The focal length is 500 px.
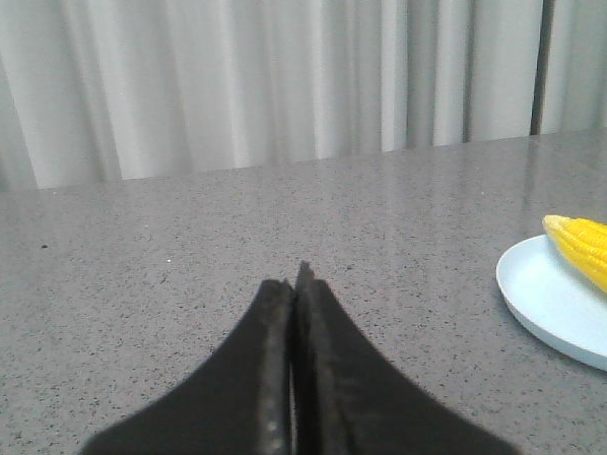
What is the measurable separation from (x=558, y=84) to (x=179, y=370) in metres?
0.72

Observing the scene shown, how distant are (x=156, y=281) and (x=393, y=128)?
457mm

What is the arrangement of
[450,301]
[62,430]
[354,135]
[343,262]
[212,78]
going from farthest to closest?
[354,135], [212,78], [343,262], [450,301], [62,430]

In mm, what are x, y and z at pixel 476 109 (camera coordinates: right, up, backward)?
(282, 193, -812)

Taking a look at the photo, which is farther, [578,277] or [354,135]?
[354,135]

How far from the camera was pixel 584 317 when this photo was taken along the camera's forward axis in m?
0.39

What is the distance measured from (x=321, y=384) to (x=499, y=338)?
1.105 ft

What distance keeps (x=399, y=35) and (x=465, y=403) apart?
55.4 centimetres

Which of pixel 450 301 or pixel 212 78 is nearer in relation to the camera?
pixel 450 301

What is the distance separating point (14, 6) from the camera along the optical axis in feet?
2.10

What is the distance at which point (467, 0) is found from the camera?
2.358ft

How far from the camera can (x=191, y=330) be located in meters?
0.41

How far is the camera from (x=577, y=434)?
0.30 meters

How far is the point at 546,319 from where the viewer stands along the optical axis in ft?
1.27

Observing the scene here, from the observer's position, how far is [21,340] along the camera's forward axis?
419mm

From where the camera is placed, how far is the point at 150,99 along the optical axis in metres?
0.72

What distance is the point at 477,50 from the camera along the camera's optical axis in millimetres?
773

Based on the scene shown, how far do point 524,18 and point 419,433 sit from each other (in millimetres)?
811

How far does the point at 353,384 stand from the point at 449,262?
0.42 m

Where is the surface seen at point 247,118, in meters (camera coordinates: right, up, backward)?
(-0.086, 0.166, -0.747)

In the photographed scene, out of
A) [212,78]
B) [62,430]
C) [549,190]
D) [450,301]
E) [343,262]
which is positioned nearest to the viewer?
[62,430]

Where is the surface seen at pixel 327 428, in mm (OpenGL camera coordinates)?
(3, -28, -73)

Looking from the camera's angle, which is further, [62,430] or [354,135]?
[354,135]
